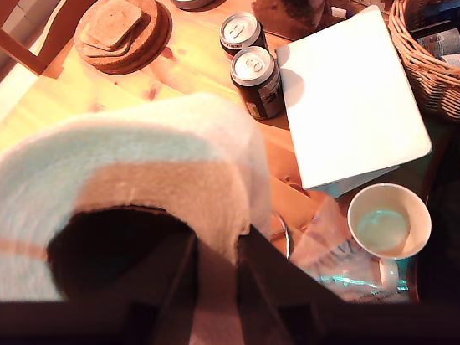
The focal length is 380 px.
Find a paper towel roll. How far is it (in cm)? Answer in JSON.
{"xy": [187, 157], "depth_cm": 10.7}
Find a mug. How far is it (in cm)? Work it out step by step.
Position in the image: (390, 223)
Edge pixels: (363, 248), (426, 210)
Apparent span = √((426 − 363)² + (248 − 210)²) = 74 px
Actual span ≈ 8.0 cm
Depth = focal length × actual span ÷ apparent span = 380 × 8.0 ÷ 74 = 41.1 cm
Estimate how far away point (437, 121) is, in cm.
49.9
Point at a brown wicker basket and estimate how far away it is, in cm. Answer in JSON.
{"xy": [440, 84], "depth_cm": 43.4}
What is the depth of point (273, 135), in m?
0.585
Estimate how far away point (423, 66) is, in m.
0.430
